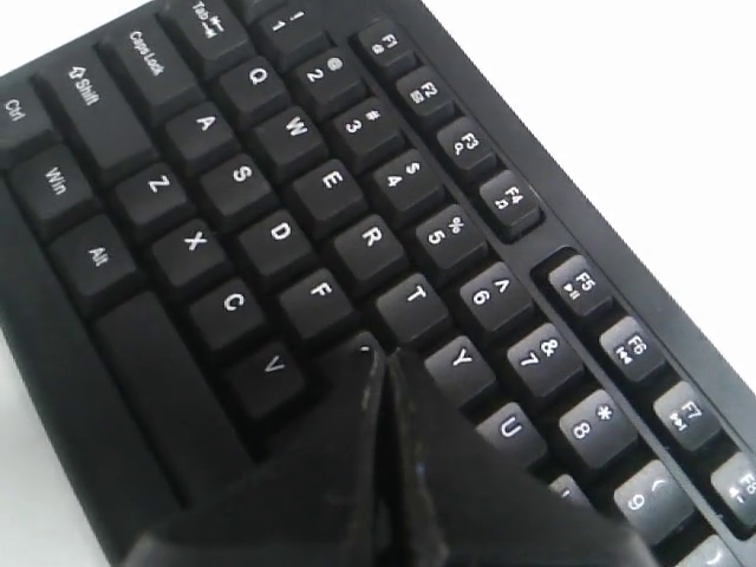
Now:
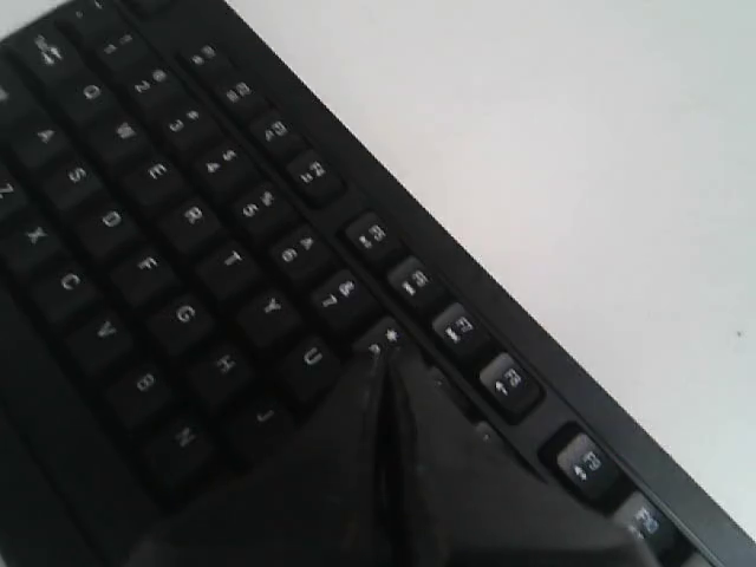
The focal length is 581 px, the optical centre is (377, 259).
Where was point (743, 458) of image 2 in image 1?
out of view
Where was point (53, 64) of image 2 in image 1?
[214, 37]
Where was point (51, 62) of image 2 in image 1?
[212, 34]
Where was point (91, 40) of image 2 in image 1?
[258, 14]
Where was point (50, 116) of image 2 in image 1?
[208, 98]
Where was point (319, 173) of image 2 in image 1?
[515, 197]
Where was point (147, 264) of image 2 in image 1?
[316, 285]
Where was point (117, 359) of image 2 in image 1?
[280, 396]
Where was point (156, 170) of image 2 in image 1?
[329, 175]
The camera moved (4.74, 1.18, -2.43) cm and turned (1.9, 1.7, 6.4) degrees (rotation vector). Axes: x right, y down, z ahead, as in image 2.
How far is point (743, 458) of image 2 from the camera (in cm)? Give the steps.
Match in image 1: out of view, so can't triangulate
Estimated depth: about 17.7 cm
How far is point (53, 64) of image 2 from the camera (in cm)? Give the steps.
Match in image 1: (214, 37)
Lens distortion: small
With the camera's turn undone = (214, 37) rotated by (-1.9, -1.7, -6.4) degrees = (175, 77)
Disparity in x = 175 - 53 = 122 px
Pixels from centre = 175 - 377 = -202 px
Depth = (focal length * move right - pixels from centre * move ahead) / disparity = (581 * 4.74 - (-202) * (-2.43)) / 122 = (2753.94 - 490.86) / 122 = 2263.08 / 122 = 18.5 cm
